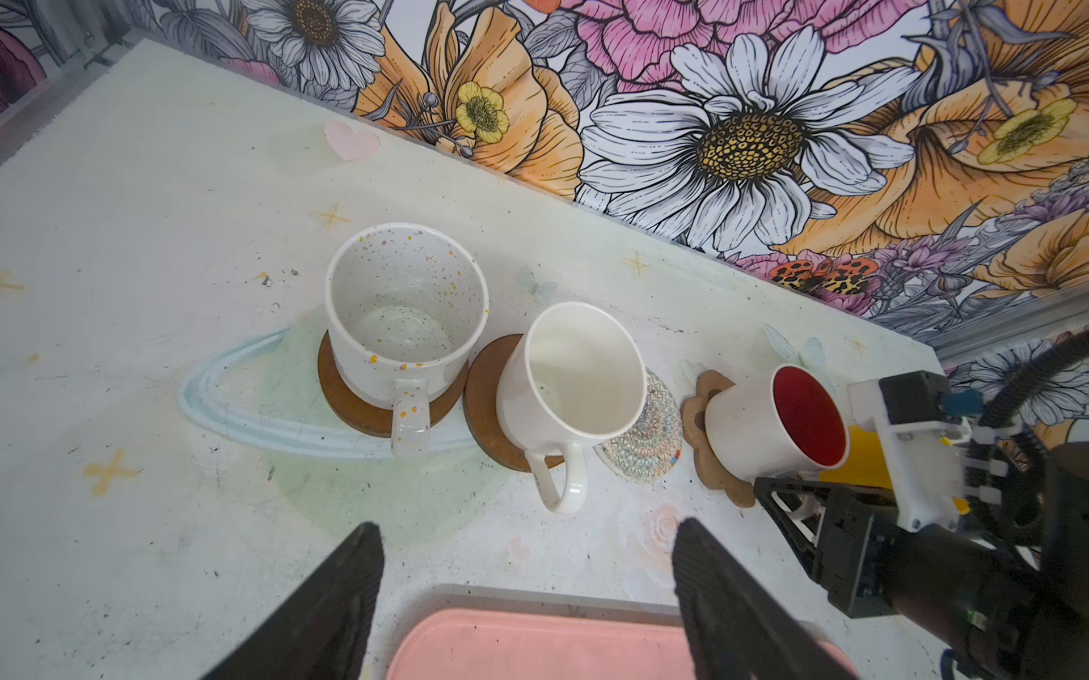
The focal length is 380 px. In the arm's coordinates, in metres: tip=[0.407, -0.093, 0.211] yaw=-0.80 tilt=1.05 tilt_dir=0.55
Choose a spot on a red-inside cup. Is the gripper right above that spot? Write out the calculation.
Red-inside cup: pixel (772, 424)
Spot straight below the gripper: (421, 565)
Gap right in the image ≈ 0.253 m
Gap up in the image ≈ 0.089 m
Image right, in the arm's axes = (cos(yaw), sin(yaw)) = (cos(-0.80), sin(-0.80)) = (0.697, -0.717)
Image up, in the arm's axes = (-sin(yaw), cos(yaw)) = (0.717, 0.697)
Move = gap right × image right + gap up × image up = 0.253 × (0.697, -0.717) + 0.089 × (0.717, 0.697) = (0.240, -0.119) m
New position = tip + move = (0.407, -0.093) + (0.240, -0.119) = (0.647, -0.212) m
Distance to move = √(0.240² + (-0.119)²) = 0.268 m
Lined up (within 0.02 m)? 0.268 ≥ 0.02, so no
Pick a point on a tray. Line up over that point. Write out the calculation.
Tray: pixel (531, 647)
Spot straight below the gripper: (421, 565)
Gap right in the image ≈ 0.076 m
Gap up in the image ≈ -0.044 m
Image right, in the arm's axes = (cos(yaw), sin(yaw)) = (cos(-0.80), sin(-0.80)) = (0.697, -0.717)
Image up, in the arm's axes = (-sin(yaw), cos(yaw)) = (0.717, 0.697)
Move = gap right × image right + gap up × image up = 0.076 × (0.697, -0.717) + (-0.044) × (0.717, 0.697) = (0.021, -0.085) m
New position = tip + move = (0.407, -0.093) + (0.021, -0.085) = (0.428, -0.178) m
Distance to move = √(0.021² + (-0.085)²) = 0.088 m
Lined up to begin with (within 0.02 m)? 0.088 ≥ 0.02, so no
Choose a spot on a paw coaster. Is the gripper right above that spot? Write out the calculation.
Paw coaster: pixel (716, 457)
Spot straight below the gripper: (421, 565)
Gap right in the image ≈ 0.264 m
Gap up in the image ≈ 0.082 m
Image right, in the arm's axes = (cos(yaw), sin(yaw)) = (cos(-0.80), sin(-0.80)) = (0.697, -0.717)
Image up, in the arm's axes = (-sin(yaw), cos(yaw)) = (0.717, 0.697)
Move = gap right × image right + gap up × image up = 0.264 × (0.697, -0.717) + 0.082 × (0.717, 0.697) = (0.243, -0.132) m
New position = tip + move = (0.407, -0.093) + (0.243, -0.132) = (0.650, -0.225) m
Distance to move = √(0.243² + (-0.132)²) = 0.277 m
Lined up (within 0.02 m)? 0.277 ≥ 0.02, so no
